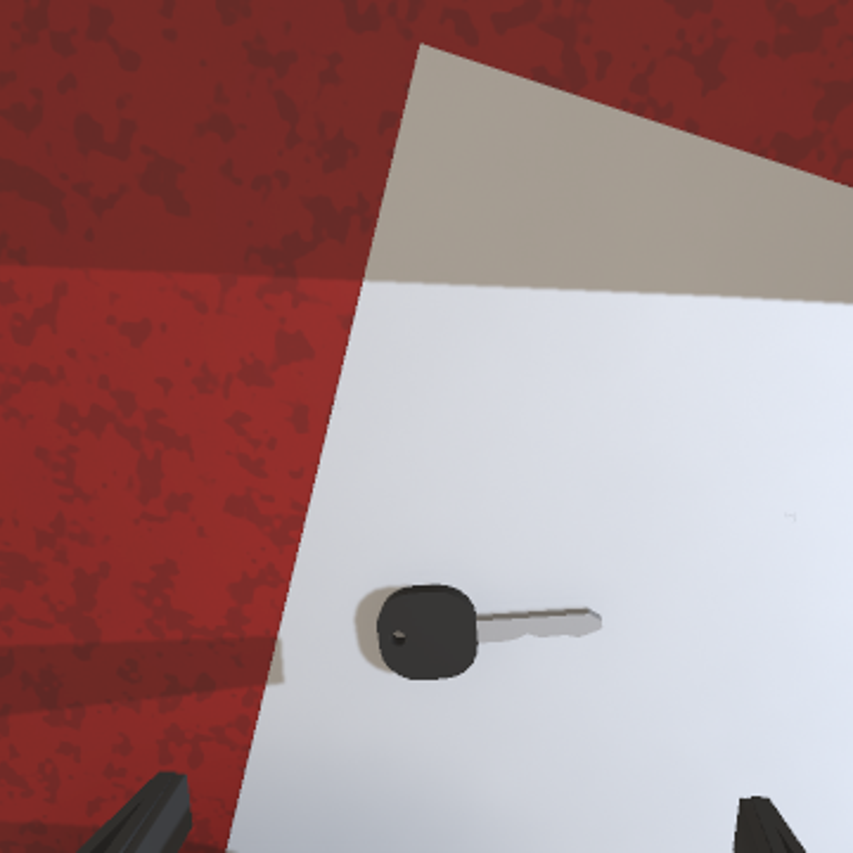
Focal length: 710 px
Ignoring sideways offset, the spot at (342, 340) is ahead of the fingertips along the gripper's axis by 56mm.
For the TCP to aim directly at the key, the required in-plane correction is 6mm to the left and 1mm up.
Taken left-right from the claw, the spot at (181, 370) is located 67mm to the left.
